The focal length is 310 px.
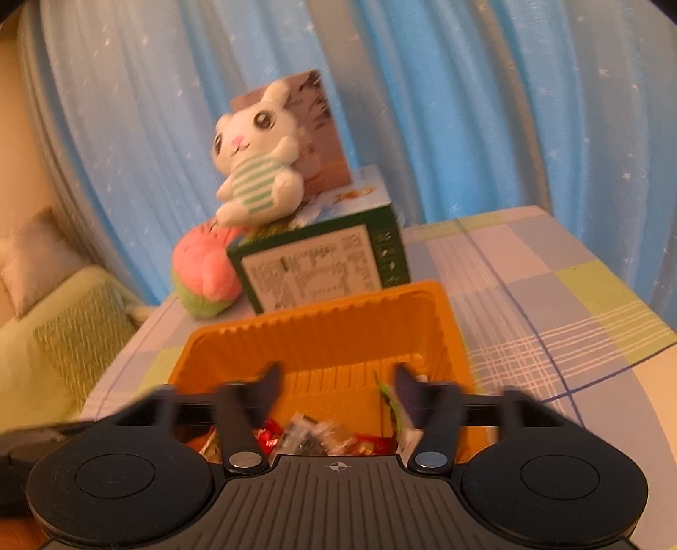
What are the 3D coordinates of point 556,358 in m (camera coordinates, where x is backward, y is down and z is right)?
(-0.240, 0.062, 0.205)

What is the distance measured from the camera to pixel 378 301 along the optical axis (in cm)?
28.3

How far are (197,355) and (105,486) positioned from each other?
0.301 m

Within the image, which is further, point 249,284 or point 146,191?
point 146,191

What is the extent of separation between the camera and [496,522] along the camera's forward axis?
0.037m

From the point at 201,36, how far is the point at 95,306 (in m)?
0.999

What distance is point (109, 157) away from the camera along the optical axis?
872 millimetres

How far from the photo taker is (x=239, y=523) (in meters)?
0.039

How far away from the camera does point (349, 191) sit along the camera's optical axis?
0.407 metres

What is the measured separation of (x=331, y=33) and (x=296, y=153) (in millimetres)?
297

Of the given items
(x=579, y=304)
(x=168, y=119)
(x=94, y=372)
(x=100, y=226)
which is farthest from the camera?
(x=100, y=226)

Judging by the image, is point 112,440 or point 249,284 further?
point 249,284

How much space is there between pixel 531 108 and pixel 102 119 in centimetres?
126.5

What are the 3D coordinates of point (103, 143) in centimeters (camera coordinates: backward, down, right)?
(-83.7, -55.2, -86.8)

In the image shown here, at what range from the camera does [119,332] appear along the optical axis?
1005 mm

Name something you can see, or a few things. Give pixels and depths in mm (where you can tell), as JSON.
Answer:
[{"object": "tray", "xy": [321, 321], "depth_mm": 299}, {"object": "green sofa", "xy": [46, 338]}, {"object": "packets", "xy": [313, 438], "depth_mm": 236}]

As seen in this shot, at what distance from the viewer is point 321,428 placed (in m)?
0.244

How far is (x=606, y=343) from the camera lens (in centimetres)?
22.4
